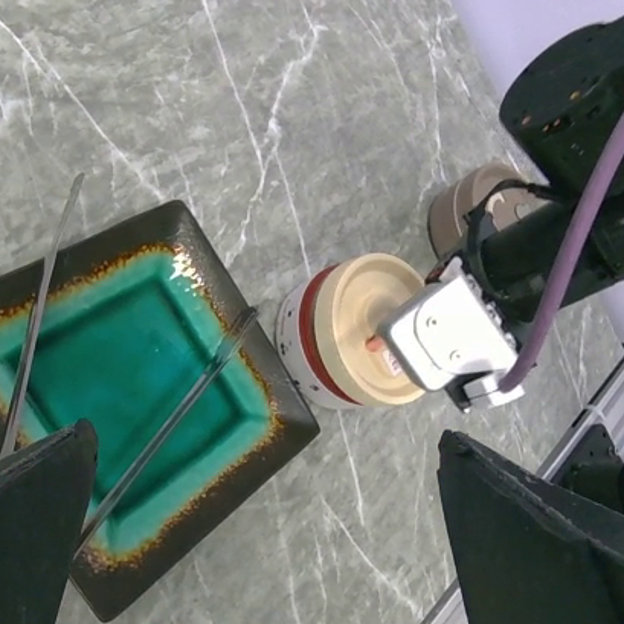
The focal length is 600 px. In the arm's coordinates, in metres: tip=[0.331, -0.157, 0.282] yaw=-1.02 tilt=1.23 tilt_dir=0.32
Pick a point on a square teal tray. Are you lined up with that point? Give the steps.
Square teal tray: pixel (144, 296)
Spot straight below the gripper: (46, 499)
Error right in the image: about 0.044 m
Error up in the image: about 0.139 m
Image right, in the arm's axes = (cos(yaw), sin(yaw)) = (cos(-1.02), sin(-1.02)) = (0.523, -0.852)
Image up, in the arm's axes = (-sin(yaw), cos(yaw)) = (0.852, 0.523)
Move = error right * image right + error up * image up = 0.044 * (0.523, -0.852) + 0.139 * (0.852, 0.523) = (0.141, 0.035) m
New position = tip + move = (0.331, -0.157) + (0.141, 0.035) = (0.472, -0.122) m
Length of the move = sqrt(0.141^2 + 0.035^2) = 0.145 m
Lined up (within 0.02 m)? 0.145 >= 0.02, so no
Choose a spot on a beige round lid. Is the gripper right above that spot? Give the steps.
Beige round lid: pixel (368, 286)
Spot straight below the gripper: (46, 499)
Error right in the image: about 0.191 m
Error up in the image: about 0.158 m
Image right, in the arm's axes = (cos(yaw), sin(yaw)) = (cos(-1.02), sin(-1.02)) = (0.523, -0.852)
Image up, in the arm's axes = (-sin(yaw), cos(yaw)) = (0.852, 0.523)
Move = error right * image right + error up * image up = 0.191 * (0.523, -0.852) + 0.158 * (0.852, 0.523) = (0.235, -0.080) m
New position = tip + move = (0.331, -0.157) + (0.235, -0.080) = (0.566, -0.237) m
Length of the move = sqrt(0.235^2 + (-0.080)^2) = 0.248 m
Lined up (within 0.02 m)? 0.248 >= 0.02, so no
